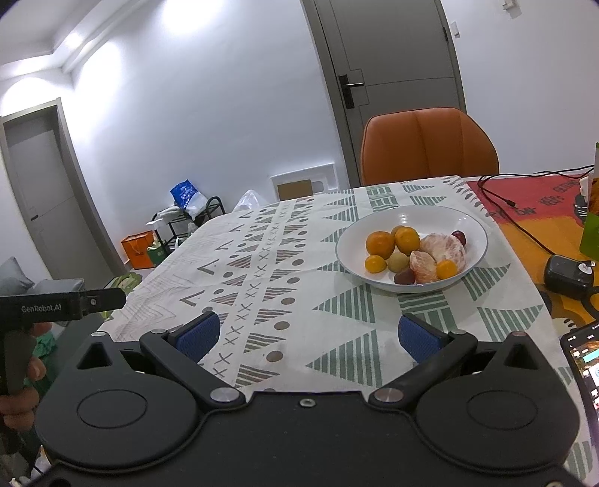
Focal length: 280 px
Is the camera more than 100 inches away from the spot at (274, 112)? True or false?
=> False.
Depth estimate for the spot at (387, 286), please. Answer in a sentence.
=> The spot at (387, 286) has a depth from the camera of 11.3 inches.
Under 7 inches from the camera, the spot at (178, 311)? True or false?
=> False.
